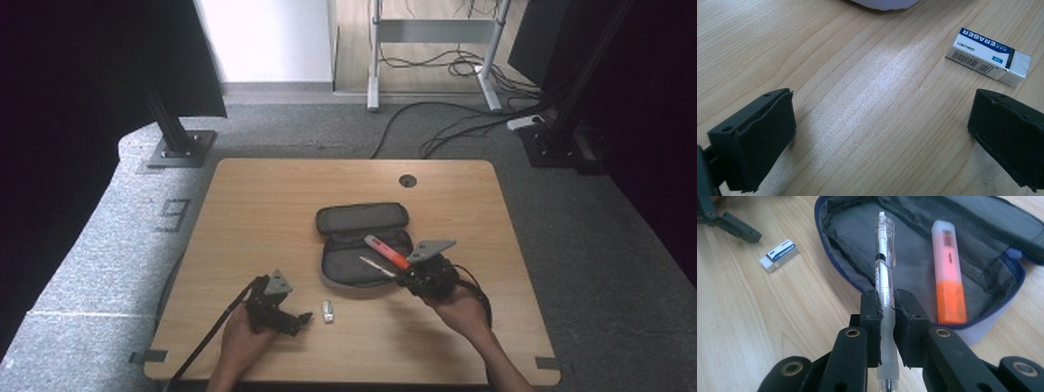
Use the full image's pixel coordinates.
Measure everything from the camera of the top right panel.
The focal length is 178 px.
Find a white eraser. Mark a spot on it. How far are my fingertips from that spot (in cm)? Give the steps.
Where the fingertips would meet: pixel (886, 101), depth ≈ 11.2 cm
White eraser: pixel (988, 55), depth ≈ 10.1 cm
Forward = object depth − fingertip depth = 10.1 − 11.2 = -1.1 cm
Right of the fingertips ≈ 5.8 cm
Down from the fingertips ≈ -2.7 cm
Distance = √(forward² + right² + down²) = √((-1.1)² + 5.8² + (-2.7)²) = 6.5 cm
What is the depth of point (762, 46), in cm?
11.5
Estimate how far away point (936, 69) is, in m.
0.110
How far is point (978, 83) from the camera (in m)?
0.107
